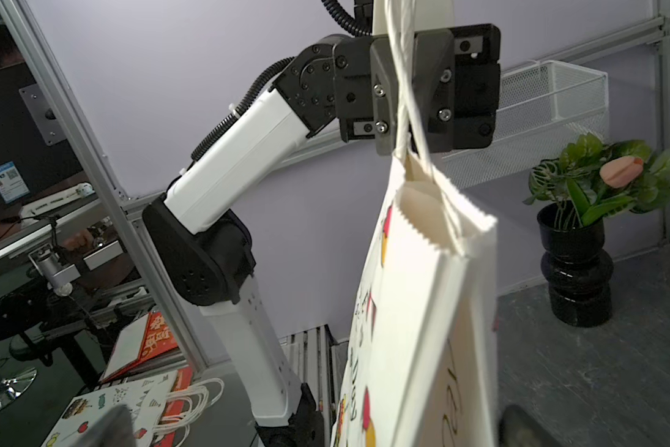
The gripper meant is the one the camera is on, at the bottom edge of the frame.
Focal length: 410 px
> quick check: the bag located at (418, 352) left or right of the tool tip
Right
